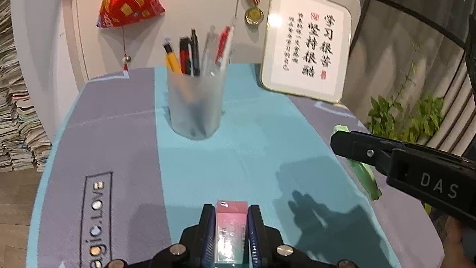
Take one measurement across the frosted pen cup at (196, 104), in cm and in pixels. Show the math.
Physical size ≈ 7.1 cm
Opposite edges: (168, 104), (222, 105)
Size in pixels = √((222 − 168)² + (105 − 104)²) = 54 px
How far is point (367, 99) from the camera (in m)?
0.76
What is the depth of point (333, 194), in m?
0.24
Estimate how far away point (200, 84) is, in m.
0.22
